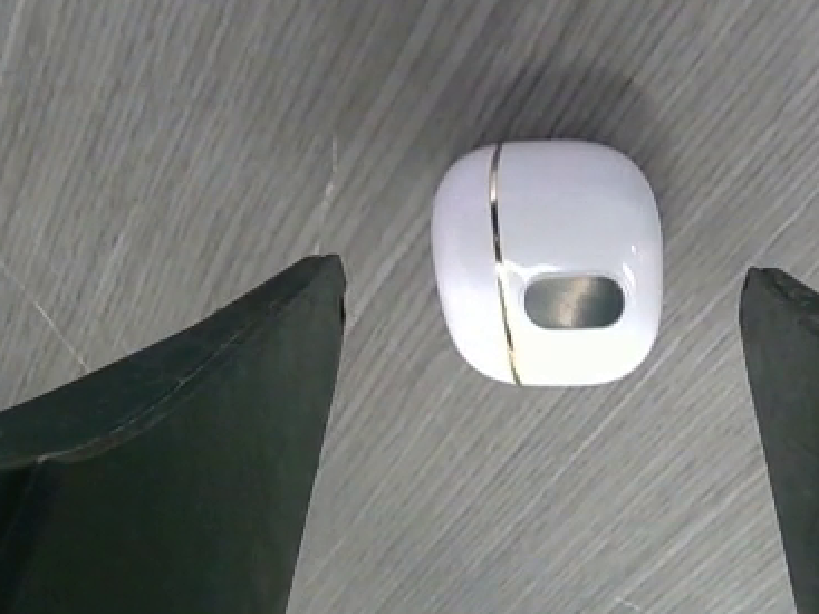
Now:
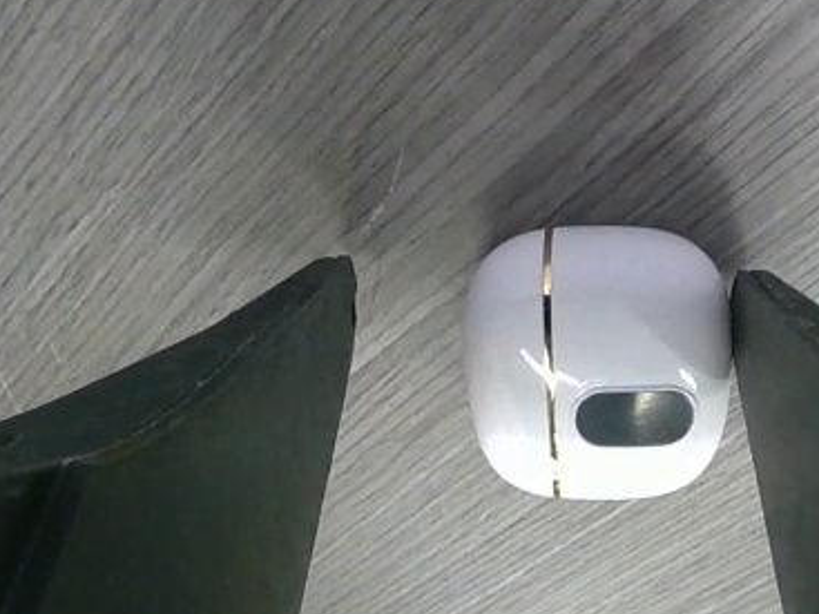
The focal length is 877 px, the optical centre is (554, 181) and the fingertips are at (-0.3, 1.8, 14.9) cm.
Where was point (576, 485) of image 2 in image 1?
[532, 372]
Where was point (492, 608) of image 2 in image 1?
[524, 535]
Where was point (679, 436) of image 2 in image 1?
[614, 319]
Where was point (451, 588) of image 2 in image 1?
[484, 520]
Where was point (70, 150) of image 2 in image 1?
[98, 180]
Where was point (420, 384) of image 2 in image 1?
[404, 332]
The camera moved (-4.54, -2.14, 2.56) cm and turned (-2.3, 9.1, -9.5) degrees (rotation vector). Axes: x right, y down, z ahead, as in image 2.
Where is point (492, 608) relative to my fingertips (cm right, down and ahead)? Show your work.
In image 1: (524, 535)
Lens distortion: small
With the camera's turn undone = (524, 535) rotated by (2.3, -9.1, 9.5) degrees = (329, 481)
Disparity in x = 329 - 492 = -163 px
Pixels from centre = 329 - 554 = -225 px
Depth = (focal length * move right - pixels from centre * move ahead) / disparity = (877 * (-4.54) - (-225) * 2.56) / (-163) = (-3981.58 - (-576)) / (-163) = -3405.58 / (-163) = 20.9 cm
Right of the camera = (x - centre x) * depth / focal length = (492 - 554) * 20.9 / 877 = -1.5 cm
Down from the camera = (y - centre y) * depth / focal length = (608 - 181) * 20.9 / 877 = 10.2 cm
From the fingertips = (right, down, depth) - fingertips = (-1.5, 10.2, 20.9) - (-0.3, 1.8, 14.9) = (-1.2, 8.4, 6.0) cm
Is that point where the fingertips would close? no
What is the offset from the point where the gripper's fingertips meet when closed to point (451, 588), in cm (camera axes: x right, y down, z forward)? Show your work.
In image 1: (484, 520)
Lens distortion: small
With the camera's turn undone = (484, 520) rotated by (2.3, -9.1, 9.5) degrees = (290, 462)
Disparity in x = 290 - 451 = -161 px
Pixels from centre = 290 - 554 = -264 px
Depth = (focal length * move right - pixels from centre * move ahead) / disparity = (877 * (-4.54) - (-264) * 2.56) / (-161) = (-3981.58 - (-675.84)) / (-161) = -3305.74 / (-161) = 20.5 cm
Right of the camera = (x - centre x) * depth / focal length = (451 - 554) * 20.5 / 877 = -2.4 cm
Down from the camera = (y - centre y) * depth / focal length = (588 - 181) * 20.5 / 877 = 9.5 cm
From the fingertips = (right, down, depth) - fingertips = (-2.4, 9.5, 20.5) - (-0.3, 1.8, 14.9) = (-2.1, 7.7, 5.6) cm
Is that point where the fingertips would close? no
